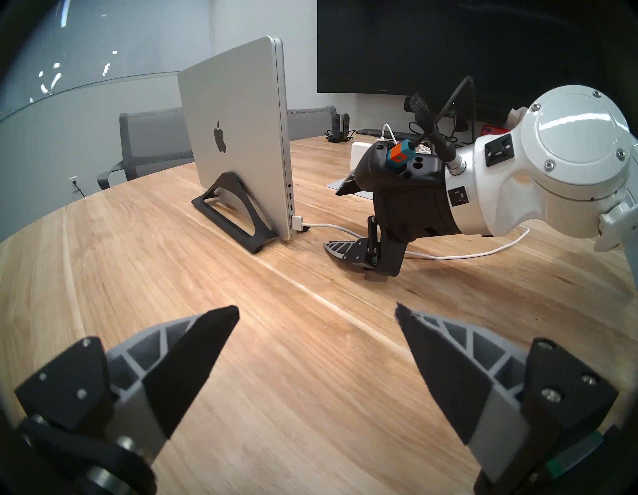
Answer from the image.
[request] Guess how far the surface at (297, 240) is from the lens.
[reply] About 339 millimetres.
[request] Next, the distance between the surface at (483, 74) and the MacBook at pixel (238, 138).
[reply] About 1095 millimetres.
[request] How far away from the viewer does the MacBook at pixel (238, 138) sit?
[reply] About 303 millimetres.
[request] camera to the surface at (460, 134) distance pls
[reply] About 1081 millimetres.
